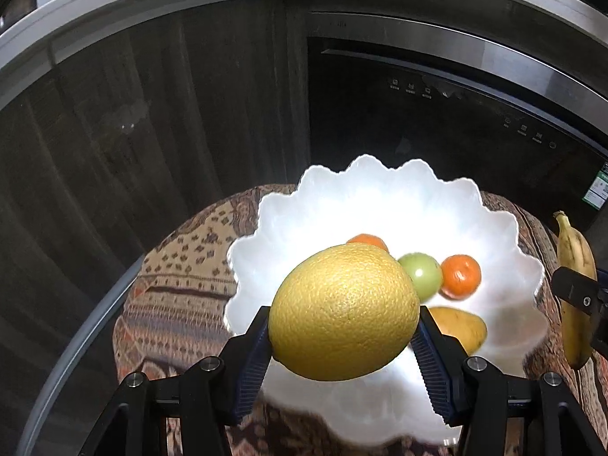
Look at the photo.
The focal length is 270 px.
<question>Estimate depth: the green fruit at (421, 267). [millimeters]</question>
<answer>233</answer>
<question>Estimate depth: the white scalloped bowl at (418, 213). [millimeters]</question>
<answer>307</answer>
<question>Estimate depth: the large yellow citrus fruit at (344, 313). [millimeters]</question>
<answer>88</answer>
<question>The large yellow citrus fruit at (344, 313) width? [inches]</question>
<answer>2.3</answer>
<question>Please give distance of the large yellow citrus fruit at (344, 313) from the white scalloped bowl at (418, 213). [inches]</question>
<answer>9.5</answer>
